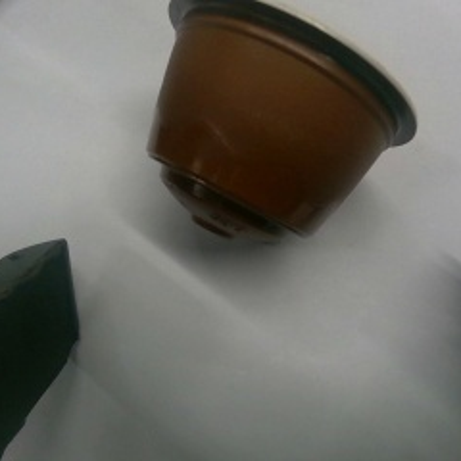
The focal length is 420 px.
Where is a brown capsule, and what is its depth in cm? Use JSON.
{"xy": [277, 123], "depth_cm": 6.6}
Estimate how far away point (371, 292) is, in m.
0.099
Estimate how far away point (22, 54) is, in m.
0.119
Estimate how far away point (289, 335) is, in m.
0.096
